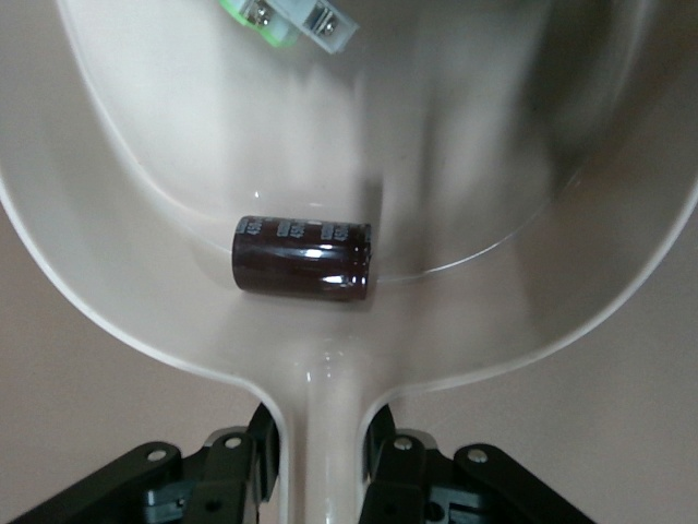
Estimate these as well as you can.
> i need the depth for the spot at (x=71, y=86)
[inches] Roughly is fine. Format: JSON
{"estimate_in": 6}
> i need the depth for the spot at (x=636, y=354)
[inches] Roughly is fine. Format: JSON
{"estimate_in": 8}
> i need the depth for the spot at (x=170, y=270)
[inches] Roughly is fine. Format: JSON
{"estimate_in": 7}
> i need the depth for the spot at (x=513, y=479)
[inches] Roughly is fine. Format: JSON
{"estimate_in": 4}
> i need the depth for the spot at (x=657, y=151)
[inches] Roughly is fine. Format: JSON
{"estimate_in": 5}
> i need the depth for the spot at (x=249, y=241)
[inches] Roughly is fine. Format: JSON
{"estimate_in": 7}
